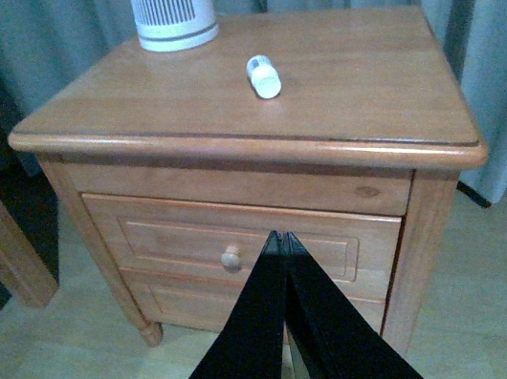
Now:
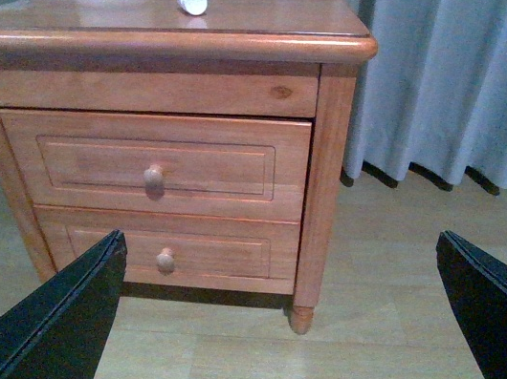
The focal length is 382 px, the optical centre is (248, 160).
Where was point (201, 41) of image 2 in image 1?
[278, 149]
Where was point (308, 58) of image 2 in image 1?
[401, 165]
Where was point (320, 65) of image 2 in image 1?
[415, 170]
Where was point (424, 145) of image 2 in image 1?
out of view
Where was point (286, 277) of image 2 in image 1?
hidden
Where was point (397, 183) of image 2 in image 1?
[492, 205]
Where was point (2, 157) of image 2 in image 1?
[87, 231]
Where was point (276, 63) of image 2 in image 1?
[363, 166]
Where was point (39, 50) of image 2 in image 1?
[114, 152]
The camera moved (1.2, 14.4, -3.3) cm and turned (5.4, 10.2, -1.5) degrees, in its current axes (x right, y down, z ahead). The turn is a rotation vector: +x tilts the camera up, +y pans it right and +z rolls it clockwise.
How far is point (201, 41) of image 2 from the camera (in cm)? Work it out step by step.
Match in image 1: (278, 149)
Lens distortion: small
Corrected for the turn = (278, 149) rotated by (-5.4, -10.2, 1.5) degrees = (210, 185)
Disparity in y = 185 − 41 = 144 px
Pixels from centre = 185 − 160 = 25 px
Depth = (focal length × move down − pixels from centre × move ahead) ÷ disparity = (382 × 14.4 − 25 × (-3.3)) ÷ 144 = (5500.8 − (-82.5)) ÷ 144 = 5583.3 ÷ 144 = 38.8 cm
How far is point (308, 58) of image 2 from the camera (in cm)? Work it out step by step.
Match in image 1: (401, 165)
Lens distortion: small
Corrected for the turn = (401, 165) rotated by (-5.4, -10.2, 1.5) degrees = (327, 203)
Disparity in y = 203 − 58 = 145 px
Pixels from centre = 203 − 160 = 43 px
Depth = (focal length × move down − pixels from centre × move ahead) ÷ disparity = (382 × 14.4 − 43 × (-3.3)) ÷ 145 = (5500.8 − (-141.9)) ÷ 145 = 5642.7 ÷ 145 = 38.9 cm
